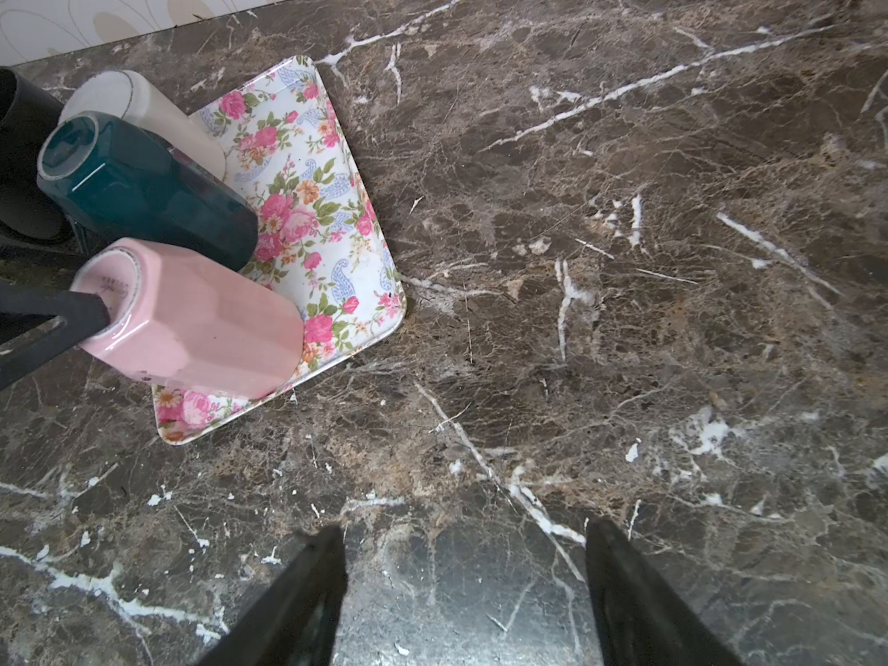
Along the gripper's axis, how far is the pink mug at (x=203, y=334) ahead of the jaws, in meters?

About 0.133 meters, forward only.

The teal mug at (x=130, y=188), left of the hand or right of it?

Going by the photo, left.

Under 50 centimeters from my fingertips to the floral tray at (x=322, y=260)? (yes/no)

yes

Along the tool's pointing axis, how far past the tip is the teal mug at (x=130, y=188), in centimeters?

The teal mug at (x=130, y=188) is 19.4 centimeters ahead.

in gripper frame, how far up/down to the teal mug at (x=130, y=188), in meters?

The gripper should go 0.056 meters up.

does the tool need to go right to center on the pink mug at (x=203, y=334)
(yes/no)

no

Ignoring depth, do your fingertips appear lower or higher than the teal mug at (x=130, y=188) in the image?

The fingertips are lower in the image.

